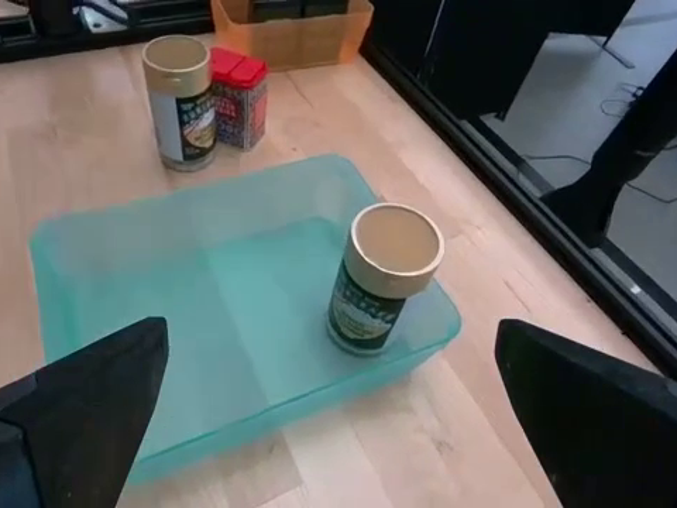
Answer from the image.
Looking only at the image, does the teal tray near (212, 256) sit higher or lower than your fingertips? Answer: higher
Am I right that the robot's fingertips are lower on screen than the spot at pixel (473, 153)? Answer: yes
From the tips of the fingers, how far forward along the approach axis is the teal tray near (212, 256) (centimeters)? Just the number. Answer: 27.6
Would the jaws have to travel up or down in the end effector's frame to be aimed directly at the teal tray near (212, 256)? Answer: down
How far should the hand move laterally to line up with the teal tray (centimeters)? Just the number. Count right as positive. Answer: -7.8
